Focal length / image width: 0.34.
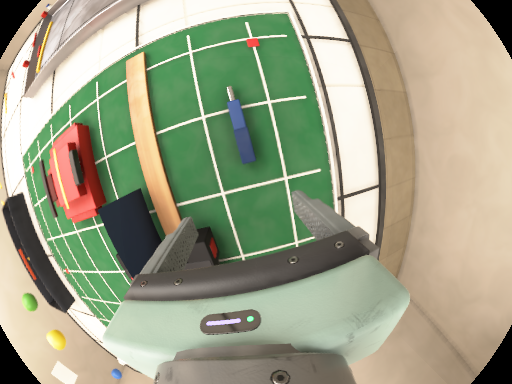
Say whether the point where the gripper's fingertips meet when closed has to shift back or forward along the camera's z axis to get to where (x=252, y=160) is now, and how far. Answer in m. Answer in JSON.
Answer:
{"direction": "forward", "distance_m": 0.054}

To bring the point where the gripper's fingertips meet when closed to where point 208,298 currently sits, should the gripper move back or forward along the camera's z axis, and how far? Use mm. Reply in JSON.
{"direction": "back", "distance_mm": 130}

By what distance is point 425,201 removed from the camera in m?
1.081

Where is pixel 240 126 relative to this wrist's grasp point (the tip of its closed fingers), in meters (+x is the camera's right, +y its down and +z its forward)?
(-0.007, -0.114, 0.042)

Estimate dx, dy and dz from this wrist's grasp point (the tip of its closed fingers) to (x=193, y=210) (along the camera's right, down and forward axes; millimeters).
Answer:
(-88, 6, 85)

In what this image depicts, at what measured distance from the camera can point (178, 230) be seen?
0.481ft

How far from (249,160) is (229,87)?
0.111m

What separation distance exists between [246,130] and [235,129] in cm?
1.5

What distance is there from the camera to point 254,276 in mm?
61

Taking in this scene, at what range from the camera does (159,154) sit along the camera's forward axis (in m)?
0.233

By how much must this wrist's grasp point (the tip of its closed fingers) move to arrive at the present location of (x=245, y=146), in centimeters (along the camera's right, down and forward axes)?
(-0.1, -8.6, 4.8)

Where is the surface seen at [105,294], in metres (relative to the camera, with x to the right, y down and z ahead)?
(-0.446, 0.304, 0.311)

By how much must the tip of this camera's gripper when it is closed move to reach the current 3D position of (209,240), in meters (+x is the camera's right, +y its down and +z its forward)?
(-0.057, 0.050, 0.068)

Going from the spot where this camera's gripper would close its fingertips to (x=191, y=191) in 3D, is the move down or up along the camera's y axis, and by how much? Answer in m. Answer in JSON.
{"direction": "up", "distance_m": 0.025}

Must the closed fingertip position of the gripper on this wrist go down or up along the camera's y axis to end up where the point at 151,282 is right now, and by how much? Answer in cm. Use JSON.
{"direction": "down", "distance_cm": 1.9}

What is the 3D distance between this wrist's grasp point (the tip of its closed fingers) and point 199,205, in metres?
0.114

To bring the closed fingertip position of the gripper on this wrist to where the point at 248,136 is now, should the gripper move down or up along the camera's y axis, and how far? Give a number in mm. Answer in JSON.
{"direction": "up", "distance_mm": 100}

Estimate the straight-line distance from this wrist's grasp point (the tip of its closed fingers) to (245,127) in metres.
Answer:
0.119

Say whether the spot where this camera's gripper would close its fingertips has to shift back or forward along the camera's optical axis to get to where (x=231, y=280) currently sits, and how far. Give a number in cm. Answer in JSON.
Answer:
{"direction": "back", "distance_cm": 12.3}

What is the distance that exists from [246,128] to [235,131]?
0.015m
